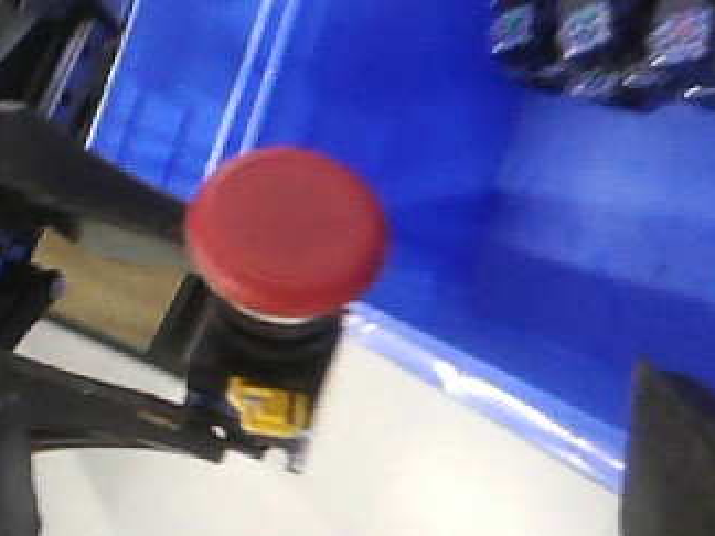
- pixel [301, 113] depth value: 0.602 meters
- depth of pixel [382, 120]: 0.624 meters
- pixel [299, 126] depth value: 0.603 meters
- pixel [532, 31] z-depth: 0.568 meters
